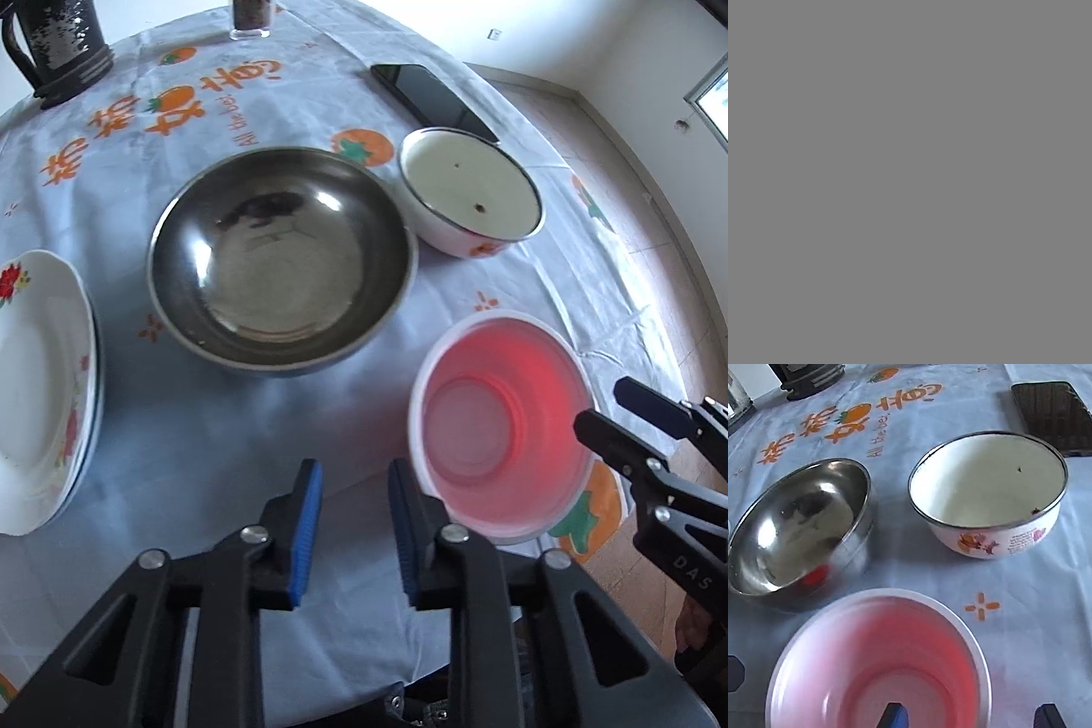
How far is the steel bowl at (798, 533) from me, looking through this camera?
27.2 cm

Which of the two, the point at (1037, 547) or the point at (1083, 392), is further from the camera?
The point at (1083, 392)

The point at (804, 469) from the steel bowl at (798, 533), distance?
5.4 cm

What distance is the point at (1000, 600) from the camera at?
20.7 cm

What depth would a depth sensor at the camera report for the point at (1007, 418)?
34.7 cm

